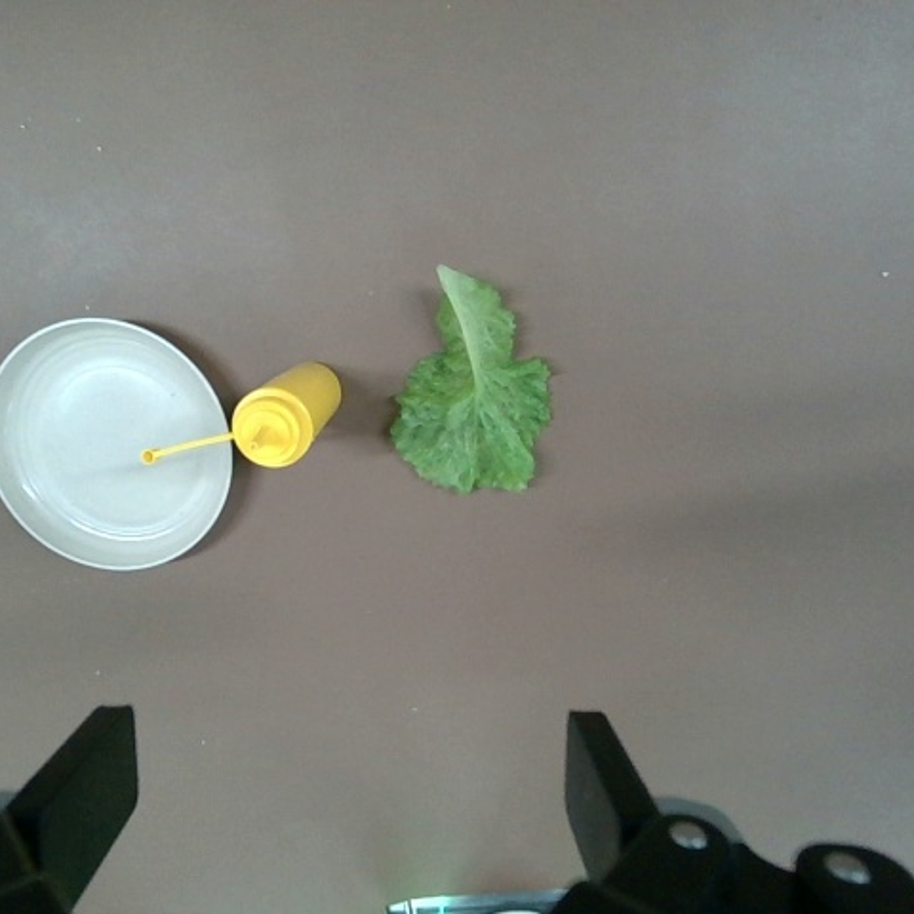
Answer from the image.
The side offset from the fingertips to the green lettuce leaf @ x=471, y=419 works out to 6 centimeters right.
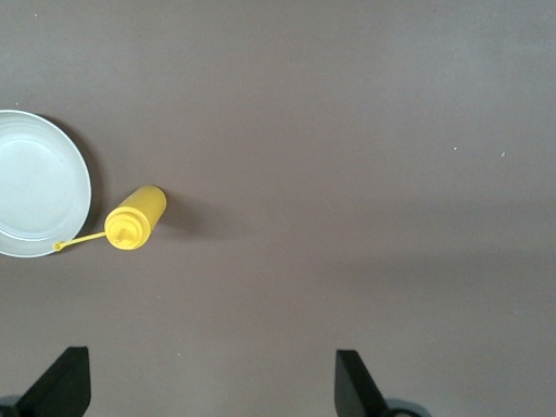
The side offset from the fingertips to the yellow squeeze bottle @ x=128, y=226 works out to 10 centimeters left.
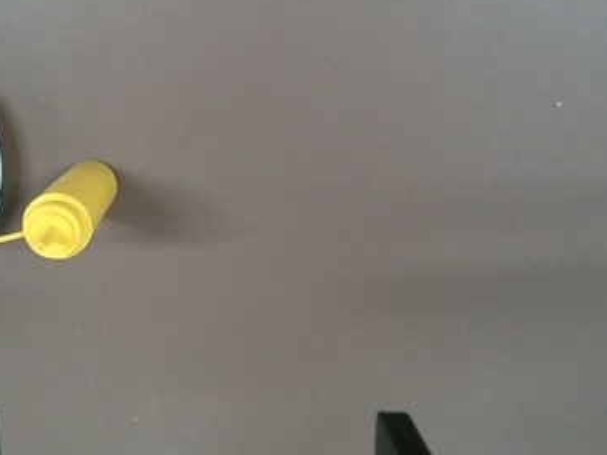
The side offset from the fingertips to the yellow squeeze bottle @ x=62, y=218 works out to 10 centimeters left.
